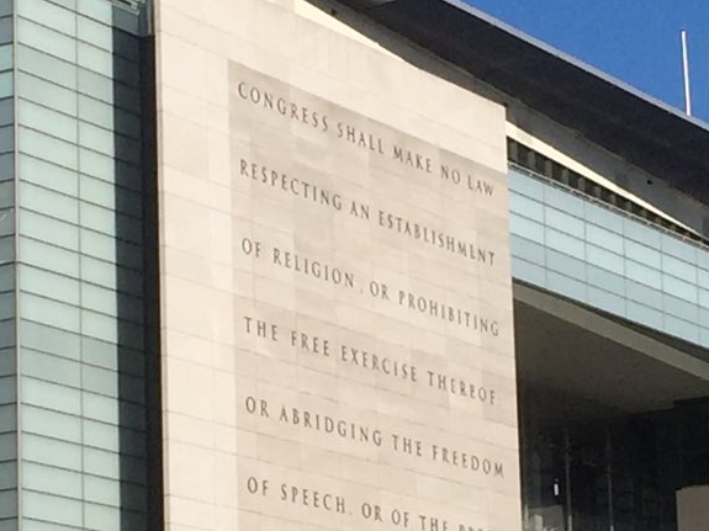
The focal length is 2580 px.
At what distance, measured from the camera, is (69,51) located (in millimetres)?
63235

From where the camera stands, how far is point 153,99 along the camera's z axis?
64683 mm

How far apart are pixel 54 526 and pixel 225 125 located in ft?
38.2

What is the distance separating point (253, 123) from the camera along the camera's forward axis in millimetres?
66276

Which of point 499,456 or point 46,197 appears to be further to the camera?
point 499,456

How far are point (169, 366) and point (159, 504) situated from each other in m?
3.35

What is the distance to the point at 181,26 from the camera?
6438 cm

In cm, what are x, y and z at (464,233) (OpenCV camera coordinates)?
(310, -90, 7308)

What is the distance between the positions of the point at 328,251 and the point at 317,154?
263cm

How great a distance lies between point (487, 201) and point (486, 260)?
187 centimetres

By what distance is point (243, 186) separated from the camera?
65398 millimetres

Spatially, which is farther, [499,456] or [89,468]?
[499,456]

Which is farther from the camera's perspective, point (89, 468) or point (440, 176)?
point (440, 176)

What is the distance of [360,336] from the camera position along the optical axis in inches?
2686

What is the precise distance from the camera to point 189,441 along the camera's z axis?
61994 millimetres

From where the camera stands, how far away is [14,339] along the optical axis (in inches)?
2353

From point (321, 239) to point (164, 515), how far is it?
996 centimetres

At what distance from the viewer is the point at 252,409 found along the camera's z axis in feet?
210

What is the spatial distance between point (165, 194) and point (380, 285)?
845cm

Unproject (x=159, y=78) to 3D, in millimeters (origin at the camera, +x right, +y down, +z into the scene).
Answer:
(-4776, -4590, 63636)

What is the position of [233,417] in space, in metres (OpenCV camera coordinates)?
(-2.97, 3.73, 63.48)
